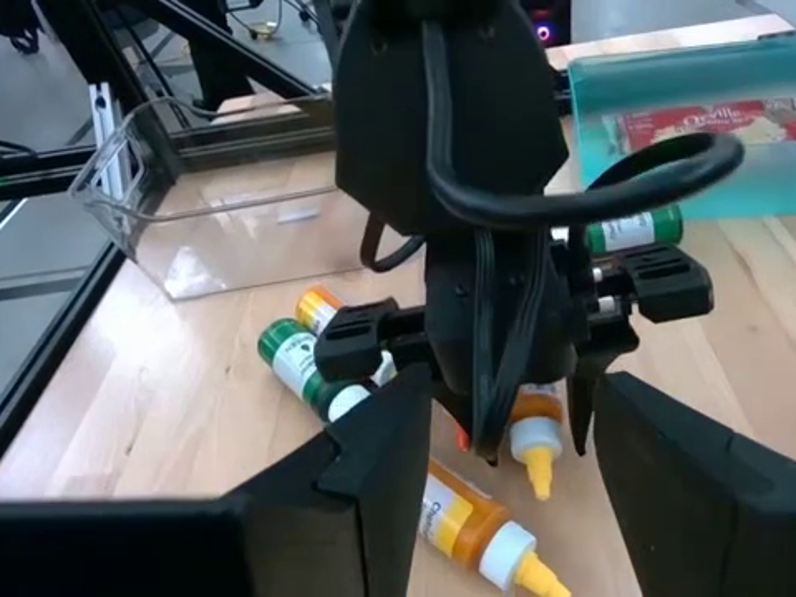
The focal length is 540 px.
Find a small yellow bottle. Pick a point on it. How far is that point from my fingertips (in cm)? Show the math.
Where the fingertips would meet: at (520, 387), depth: about 10.9 cm
Small yellow bottle: at (466, 524), depth: about 24.9 cm
Forward = object depth - fingertip depth = 24.9 - 10.9 = 14.0 cm
Right of the fingertips: about -1.1 cm
Down from the fingertips: about 8.8 cm
Distance = sqrt(forward^2 + right^2 + down^2) = sqrt(14.0^2 + (-1.1)^2 + 8.8^2) = 16.6 cm
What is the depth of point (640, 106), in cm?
54.6
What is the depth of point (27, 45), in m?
3.936
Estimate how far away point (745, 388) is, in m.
0.316
